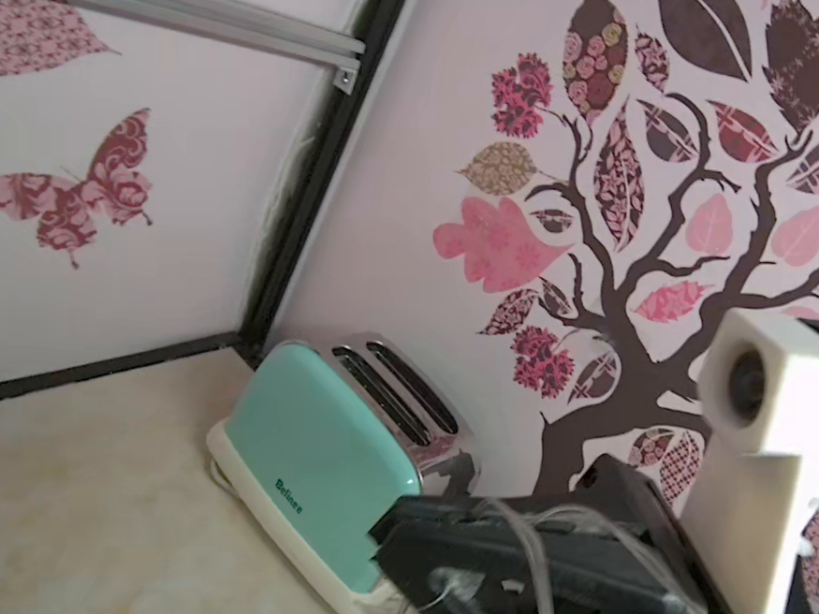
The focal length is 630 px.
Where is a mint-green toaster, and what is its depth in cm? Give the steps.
Position in the image: (340, 433)
Edge pixels: (263, 528), (432, 388)
Size in pixels = √((432 - 263)² + (528 - 388)²) = 219 px
Real size ≈ 24.0 cm
Depth = focal length × real size / size in pixels = 630 × 24.0 / 219 = 69.0 cm
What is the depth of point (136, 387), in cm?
78.4
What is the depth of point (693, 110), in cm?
63.8
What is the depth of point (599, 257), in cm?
71.6
